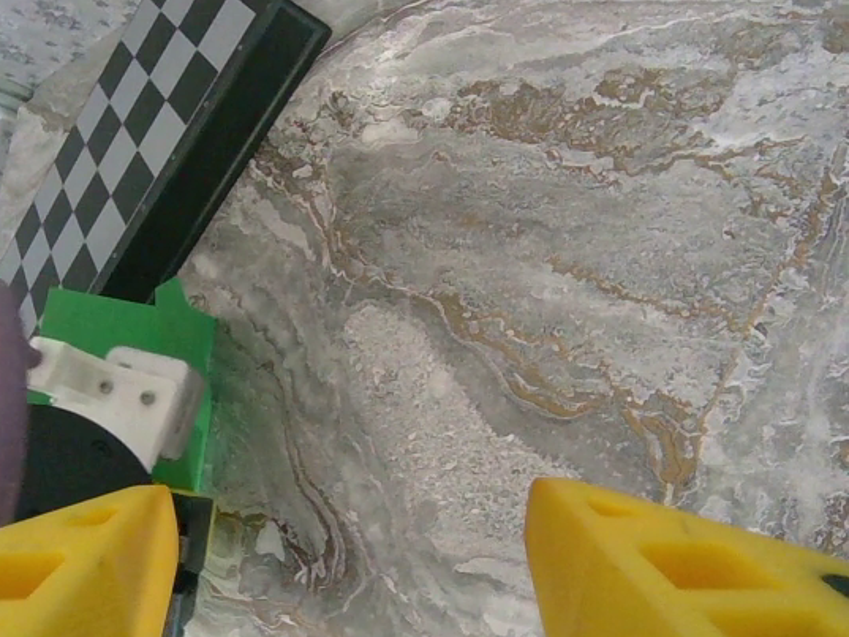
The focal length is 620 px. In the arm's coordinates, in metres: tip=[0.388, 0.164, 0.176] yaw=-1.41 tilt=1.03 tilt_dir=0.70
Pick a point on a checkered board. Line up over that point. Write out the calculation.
Checkered board: pixel (138, 105)
Going straight down, the gripper lands at: (664, 514)
Gap right in the picture ≈ -0.280 m
Gap up in the picture ≈ 0.280 m
Picture right, in the arm's axes = (cos(yaw), sin(yaw)) = (cos(-1.41), sin(-1.41)) = (0.160, -0.987)
Picture up, in the arm's axes = (-sin(yaw), cos(yaw)) = (0.987, 0.160)
Move = gap right × picture right + gap up × picture up = -0.280 × (0.160, -0.987) + 0.280 × (0.987, 0.160) = (0.232, 0.321) m
Goal = tip + move = (0.388, 0.164) + (0.232, 0.321) = (0.620, 0.485) m
Length of the move = √(0.232² + 0.321²) = 0.396 m
Lined up to begin with (within 0.02 m)? 0.396 ≥ 0.02, so no
